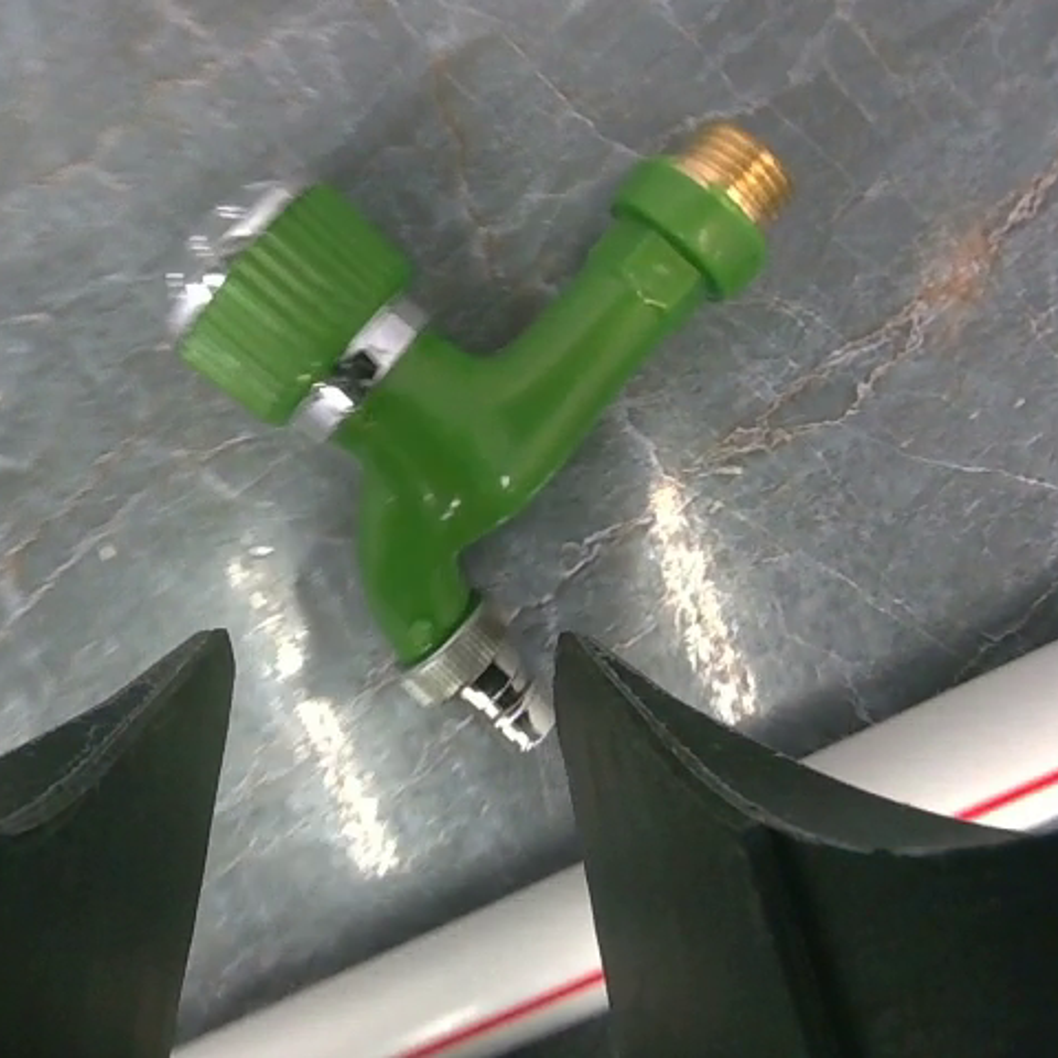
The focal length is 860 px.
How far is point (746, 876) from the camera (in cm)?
6.9
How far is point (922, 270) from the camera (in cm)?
15.4
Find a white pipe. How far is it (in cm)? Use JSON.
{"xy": [1012, 748], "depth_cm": 14.4}
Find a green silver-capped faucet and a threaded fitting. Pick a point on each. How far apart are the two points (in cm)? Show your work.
Green silver-capped faucet: at (292, 314), depth ≈ 13.4 cm
Threaded fitting: at (724, 155), depth ≈ 13.7 cm
Difference across the image ≈ 7.4 cm
Depth difference = 13.7 - 13.4 = 0.3 cm
Total distance = sqrt(difference across the image^2 + depth difference^2) = sqrt(7.4^2 + 0.3^2) = 7.4 cm
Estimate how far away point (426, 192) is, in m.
0.162
